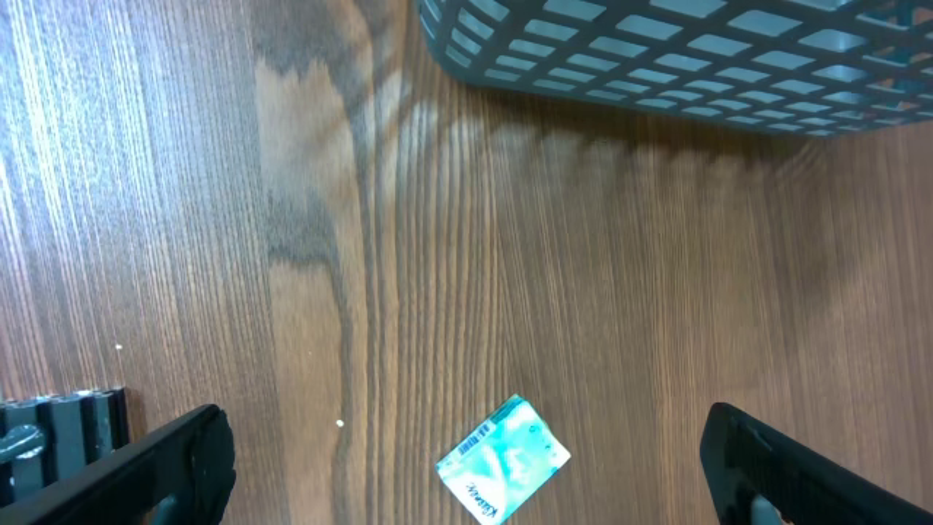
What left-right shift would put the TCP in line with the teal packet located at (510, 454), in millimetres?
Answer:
29 millimetres to the right
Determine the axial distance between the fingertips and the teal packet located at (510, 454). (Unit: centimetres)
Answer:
15.1 centimetres
